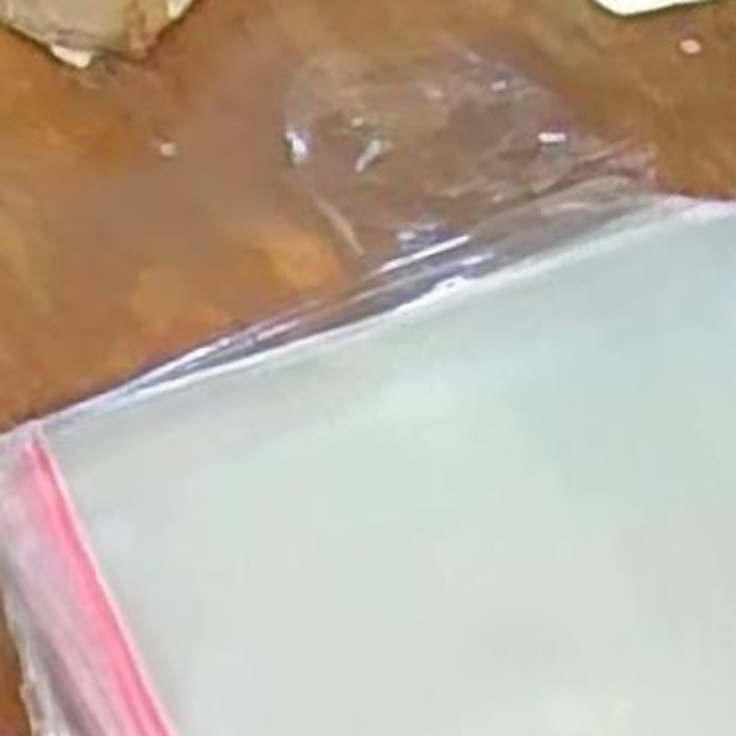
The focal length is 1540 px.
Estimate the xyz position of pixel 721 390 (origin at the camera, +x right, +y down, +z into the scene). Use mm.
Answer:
(149, 9, 671)

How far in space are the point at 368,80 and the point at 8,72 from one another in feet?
0.657

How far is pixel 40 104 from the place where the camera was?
2.674 feet

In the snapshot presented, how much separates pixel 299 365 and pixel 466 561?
11.4cm

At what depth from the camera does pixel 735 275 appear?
713mm

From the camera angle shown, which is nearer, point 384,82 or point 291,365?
point 291,365

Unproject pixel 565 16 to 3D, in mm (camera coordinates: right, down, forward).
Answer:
(113, -200, 872)

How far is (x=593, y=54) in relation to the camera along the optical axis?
84.8 centimetres

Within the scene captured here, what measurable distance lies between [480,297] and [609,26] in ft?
0.837

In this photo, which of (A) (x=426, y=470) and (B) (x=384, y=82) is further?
(B) (x=384, y=82)

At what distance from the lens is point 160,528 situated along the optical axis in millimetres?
609

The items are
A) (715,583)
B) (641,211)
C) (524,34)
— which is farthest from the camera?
(524,34)

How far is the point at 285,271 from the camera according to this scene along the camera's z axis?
74.6 cm

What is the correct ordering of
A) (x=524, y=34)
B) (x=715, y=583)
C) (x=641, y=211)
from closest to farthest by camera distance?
(x=715, y=583) < (x=641, y=211) < (x=524, y=34)

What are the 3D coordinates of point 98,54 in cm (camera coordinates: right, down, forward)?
(-15.0, -17.4, 83.8)

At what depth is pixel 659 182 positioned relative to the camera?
76.8 cm

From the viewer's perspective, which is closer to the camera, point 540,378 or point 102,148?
point 540,378

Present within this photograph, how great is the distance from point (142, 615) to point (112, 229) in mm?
221

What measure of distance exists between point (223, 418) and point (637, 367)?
17.9 cm

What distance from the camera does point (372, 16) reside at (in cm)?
85.8

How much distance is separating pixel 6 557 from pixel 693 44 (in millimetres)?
495

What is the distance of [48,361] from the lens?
69.5 cm

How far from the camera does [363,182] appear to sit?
0.767 metres
